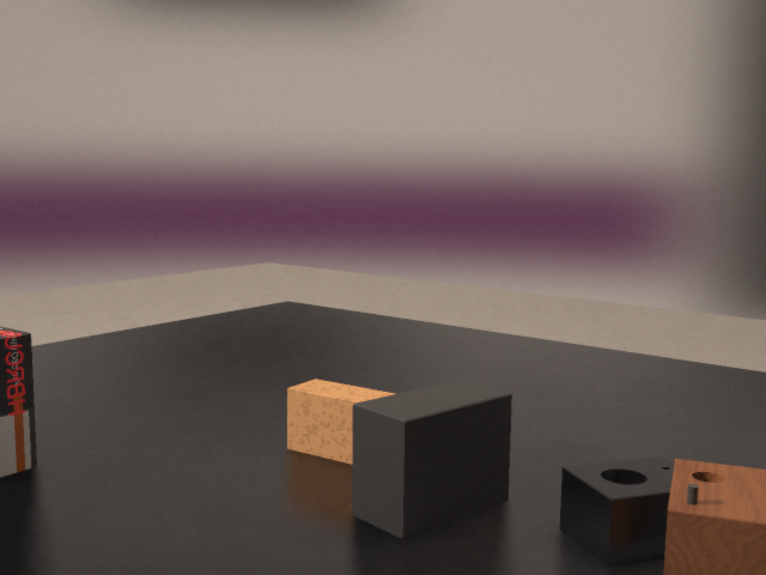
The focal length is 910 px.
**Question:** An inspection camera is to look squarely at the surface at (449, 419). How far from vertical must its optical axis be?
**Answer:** Roughly 90 deg.

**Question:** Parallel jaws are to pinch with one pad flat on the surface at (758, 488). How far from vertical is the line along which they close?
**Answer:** Roughly 0 deg.

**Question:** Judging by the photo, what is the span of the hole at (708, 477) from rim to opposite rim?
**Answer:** Roughly 1.4 centimeters.

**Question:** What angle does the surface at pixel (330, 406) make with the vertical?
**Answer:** Roughly 0 deg.

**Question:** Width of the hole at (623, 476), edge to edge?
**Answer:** Roughly 2.3 centimeters.

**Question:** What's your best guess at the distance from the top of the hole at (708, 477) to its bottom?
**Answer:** Roughly 0.4 centimeters.

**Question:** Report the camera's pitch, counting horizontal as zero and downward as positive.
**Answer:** Roughly 8 deg.

